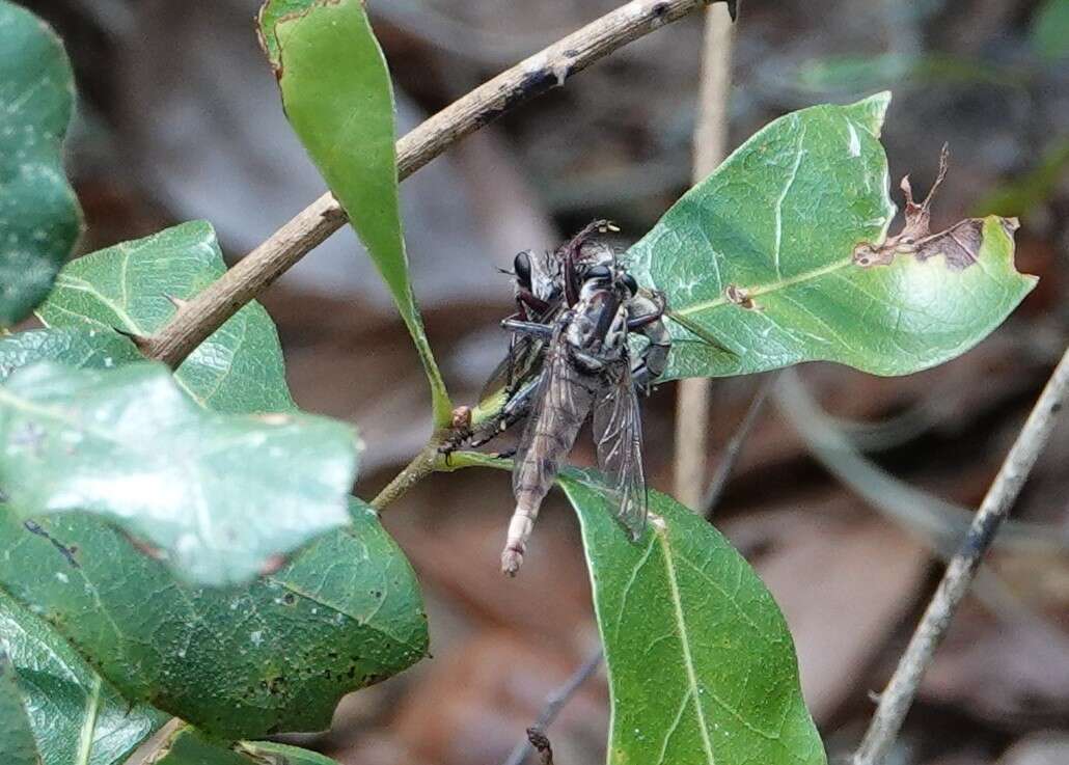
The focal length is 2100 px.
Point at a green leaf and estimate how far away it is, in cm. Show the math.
Position in the image: (805, 261)
Edge pixels: (651, 231), (1026, 293)
Size in the image = sqrt((1026 - 651)^2 + (293 - 231)^2) = 380 px
True size ≈ 3.1 cm
Depth = focal length * true size / size in the image = 2100 * 3.1 / 380 = 17.1 cm
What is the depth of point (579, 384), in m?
0.185
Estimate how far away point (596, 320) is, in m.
0.182
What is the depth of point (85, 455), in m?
0.124
